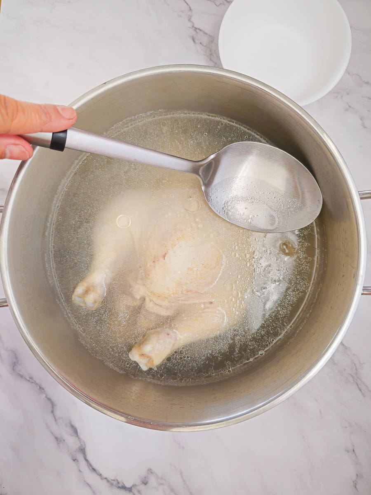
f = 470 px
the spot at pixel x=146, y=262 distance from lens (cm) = 43
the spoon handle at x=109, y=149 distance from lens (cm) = 35
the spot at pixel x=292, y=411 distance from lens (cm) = 47
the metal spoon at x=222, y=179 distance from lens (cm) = 41
